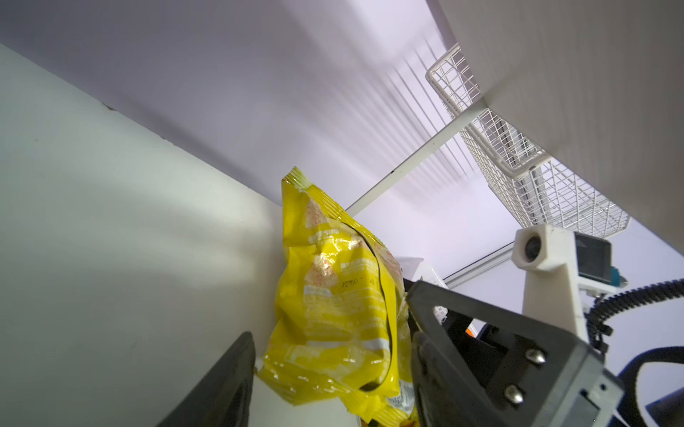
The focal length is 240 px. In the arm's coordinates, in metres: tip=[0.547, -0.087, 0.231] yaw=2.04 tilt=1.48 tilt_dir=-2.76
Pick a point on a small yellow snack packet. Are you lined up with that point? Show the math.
Small yellow snack packet: pixel (362, 360)
Going straight down, the gripper lands at: (303, 367)
Offset right in the picture ≈ 0.017 m
Offset up in the picture ≈ 0.001 m
Picture right, in the arm's axes = (cos(yaw), sin(yaw)) = (cos(2.04), sin(2.04)) = (-0.452, 0.892)
Picture up, in the arm's axes = (-sin(yaw), cos(yaw)) = (-0.892, -0.452)
Move = offset right * picture right + offset up * picture up = 0.017 * (-0.452, 0.892) + 0.001 * (-0.892, -0.452) = (-0.009, 0.015) m
Goal = tip + move = (0.547, -0.087) + (-0.009, 0.015) = (0.538, -0.072) m
Distance to move = sqrt((-0.009)^2 + 0.015^2) = 0.017 m
Lined up (within 0.02 m)? 0.017 < 0.02, so yes
